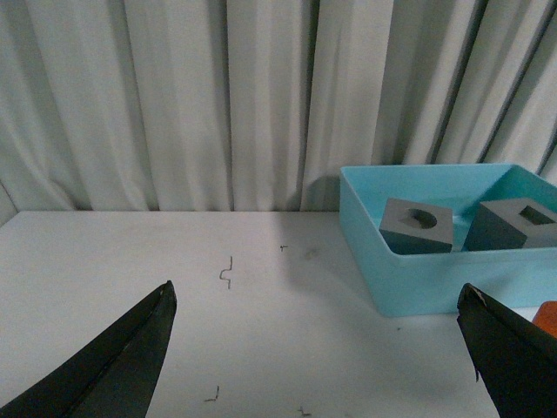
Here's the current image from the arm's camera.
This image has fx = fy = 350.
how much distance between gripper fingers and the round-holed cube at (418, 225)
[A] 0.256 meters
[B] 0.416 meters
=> B
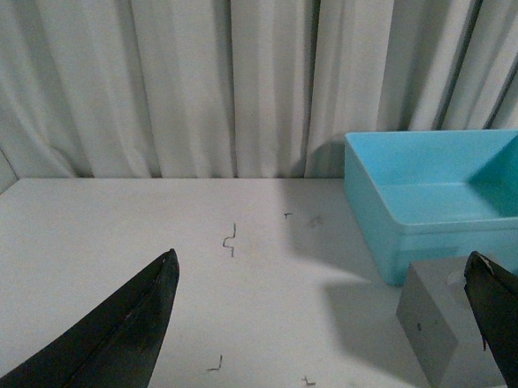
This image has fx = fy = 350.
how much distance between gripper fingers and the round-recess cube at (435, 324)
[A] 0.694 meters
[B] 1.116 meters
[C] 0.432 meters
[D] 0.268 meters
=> D
